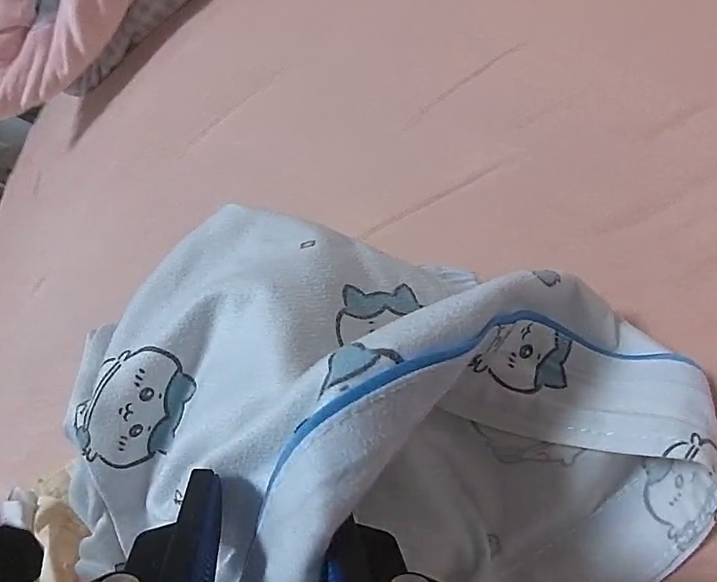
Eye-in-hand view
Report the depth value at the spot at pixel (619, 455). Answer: ~140 millimeters
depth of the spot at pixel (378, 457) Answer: ~103 millimeters
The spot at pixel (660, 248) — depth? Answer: ~163 millimeters
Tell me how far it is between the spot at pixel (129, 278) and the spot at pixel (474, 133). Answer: ~311 millimeters
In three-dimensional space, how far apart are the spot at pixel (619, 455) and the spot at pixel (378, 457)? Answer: ~86 millimeters
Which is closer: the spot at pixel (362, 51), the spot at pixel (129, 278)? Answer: the spot at pixel (362, 51)
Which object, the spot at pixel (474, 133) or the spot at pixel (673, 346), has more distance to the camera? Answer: the spot at pixel (474, 133)
